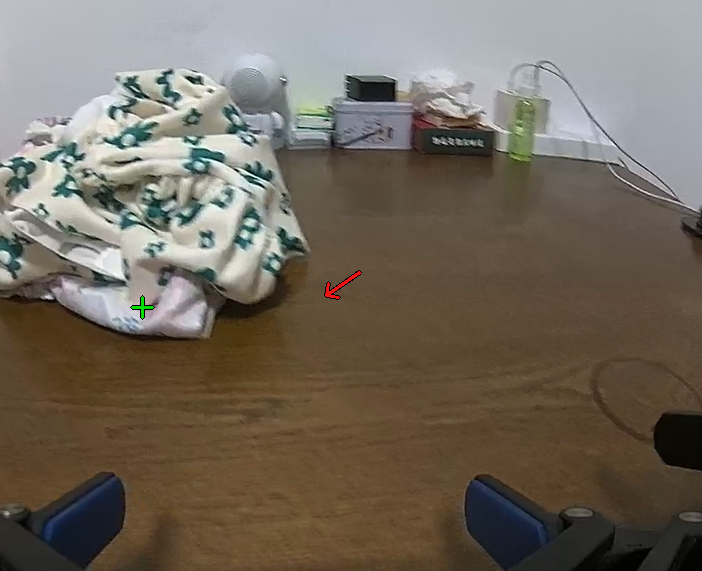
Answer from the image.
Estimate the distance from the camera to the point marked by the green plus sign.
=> ~27.8 centimeters
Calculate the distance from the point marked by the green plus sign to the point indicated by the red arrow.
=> ~11.4 centimeters
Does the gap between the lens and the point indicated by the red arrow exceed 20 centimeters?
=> Yes
